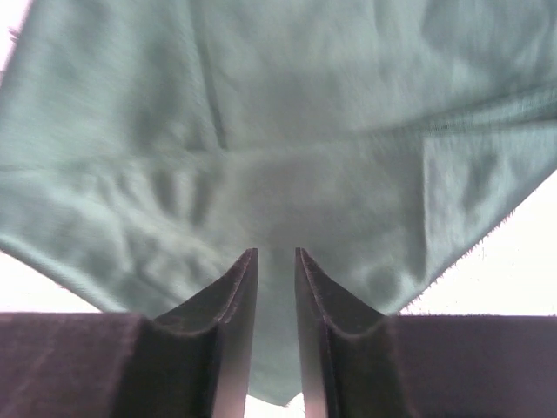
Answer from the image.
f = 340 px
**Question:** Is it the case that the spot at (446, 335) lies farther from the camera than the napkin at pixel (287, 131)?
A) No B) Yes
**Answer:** A)

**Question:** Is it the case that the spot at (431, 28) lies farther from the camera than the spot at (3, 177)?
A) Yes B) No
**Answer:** B)

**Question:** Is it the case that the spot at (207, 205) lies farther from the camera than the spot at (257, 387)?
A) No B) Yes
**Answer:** A)

